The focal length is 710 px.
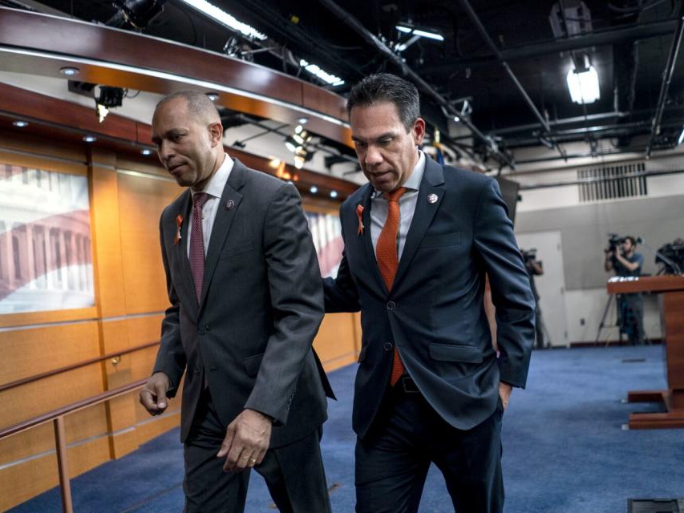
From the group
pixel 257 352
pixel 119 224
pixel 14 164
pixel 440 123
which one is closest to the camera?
pixel 257 352

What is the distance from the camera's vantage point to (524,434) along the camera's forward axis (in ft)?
18.1

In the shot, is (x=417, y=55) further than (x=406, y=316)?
Yes

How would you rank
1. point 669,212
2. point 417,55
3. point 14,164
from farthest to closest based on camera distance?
point 669,212, point 417,55, point 14,164

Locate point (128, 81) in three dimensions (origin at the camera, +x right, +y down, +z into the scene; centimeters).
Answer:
(-142, -116, 473)

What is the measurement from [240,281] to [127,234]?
5.04 metres

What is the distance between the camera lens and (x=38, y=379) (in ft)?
17.2

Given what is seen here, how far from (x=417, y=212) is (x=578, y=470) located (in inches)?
125

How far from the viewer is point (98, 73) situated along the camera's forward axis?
4.49 m

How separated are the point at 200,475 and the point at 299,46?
5090mm

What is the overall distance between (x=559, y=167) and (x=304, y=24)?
870 cm

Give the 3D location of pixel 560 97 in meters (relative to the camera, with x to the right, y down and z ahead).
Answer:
(3.48, -2.53, 11.29)

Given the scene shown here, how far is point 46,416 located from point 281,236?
2572mm

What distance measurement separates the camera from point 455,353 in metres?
1.77

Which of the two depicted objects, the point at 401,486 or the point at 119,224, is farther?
the point at 119,224

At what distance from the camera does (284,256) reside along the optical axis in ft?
5.69

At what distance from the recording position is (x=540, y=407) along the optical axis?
6612mm

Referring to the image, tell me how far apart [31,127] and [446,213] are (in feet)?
14.1

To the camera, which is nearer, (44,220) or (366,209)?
(366,209)

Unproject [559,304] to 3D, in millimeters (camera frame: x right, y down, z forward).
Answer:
(4129, 906, 13496)

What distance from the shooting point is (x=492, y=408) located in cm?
178

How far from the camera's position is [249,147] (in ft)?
28.4

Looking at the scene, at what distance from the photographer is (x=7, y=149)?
5238mm
